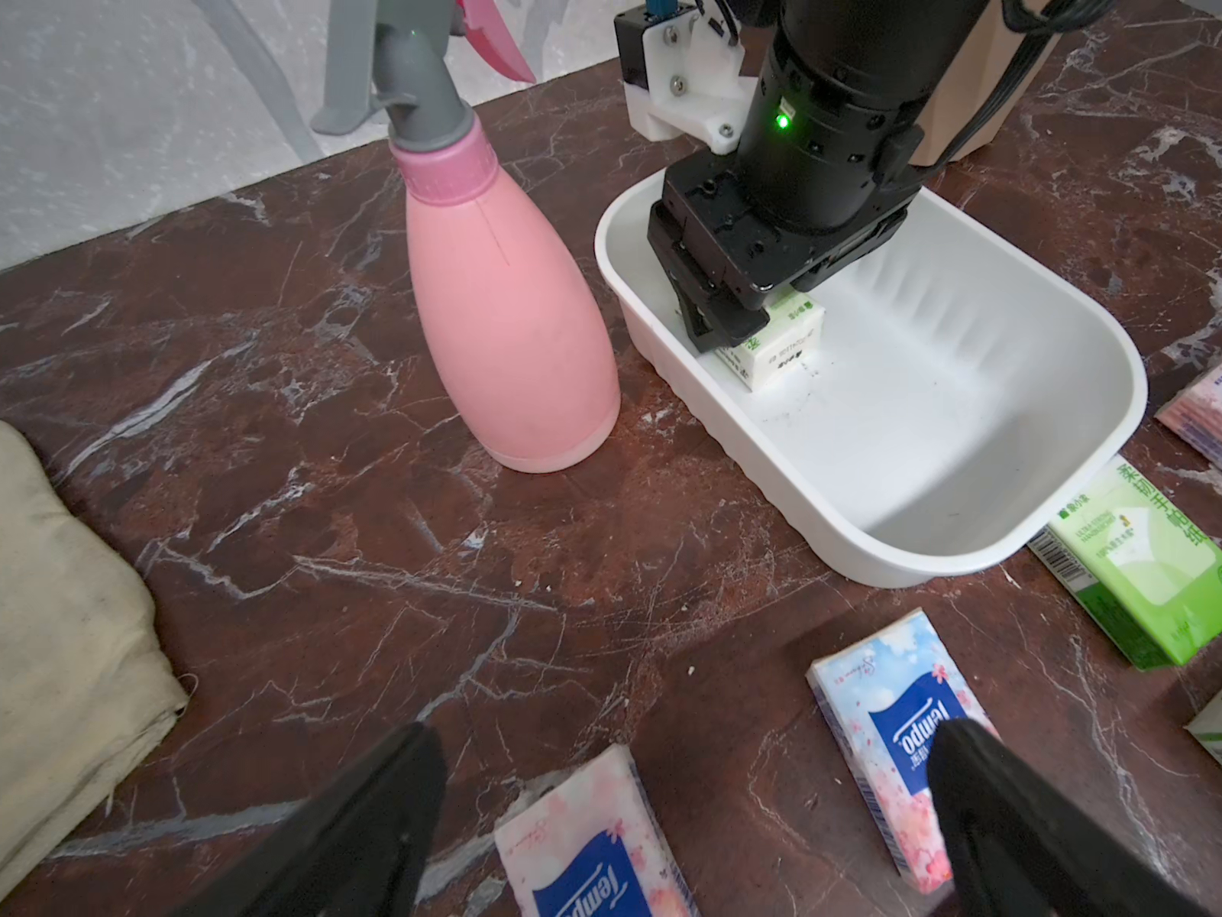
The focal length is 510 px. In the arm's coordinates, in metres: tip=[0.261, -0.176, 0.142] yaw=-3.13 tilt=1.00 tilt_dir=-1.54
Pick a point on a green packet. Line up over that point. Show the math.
Green packet: pixel (1142, 568)
Where the gripper would land: (695, 764)
Offset right in the picture ~ 0.187 m
Offset up in the picture ~ 0.064 m
Picture right, in the arm's axes = (cos(yaw), sin(yaw)) = (cos(-3.13), sin(-3.13)) = (-1.000, -0.012)
Picture up, in the arm's axes = (-sin(yaw), cos(yaw)) = (0.012, -1.000)
Move = offset right * picture right + offset up * picture up = 0.187 * (-1.000, -0.012) + 0.064 * (0.012, -1.000) = (-0.186, -0.066) m
Goal = tip + move = (0.261, -0.176) + (-0.186, -0.066) = (0.075, -0.242) m
Length of the move = sqrt((-0.186)**2 + (-0.066)**2) = 0.197 m
Lined up already (within 0.02 m)? 0.197 >= 0.02, so no
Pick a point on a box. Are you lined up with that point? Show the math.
Box: pixel (587, 857)
Where the gripper would land: (695, 764)
Offset right in the picture ~ -0.036 m
Offset up in the picture ~ -0.027 m
Picture right, in the arm's axes = (cos(yaw), sin(yaw)) = (cos(-3.13), sin(-3.13)) = (-1.000, -0.012)
Picture up, in the arm's axes = (-sin(yaw), cos(yaw)) = (0.012, -1.000)
Move = offset right * picture right + offset up * picture up = -0.036 * (-1.000, -0.012) + (-0.027) * (0.012, -1.000) = (0.036, 0.027) m
Goal = tip + move = (0.261, -0.176) + (0.036, 0.027) = (0.297, -0.149) m
Length of the move = sqrt(0.036**2 + 0.027**2) = 0.045 m
Lined up (within 0.02 m)? 0.045 >= 0.02, so no
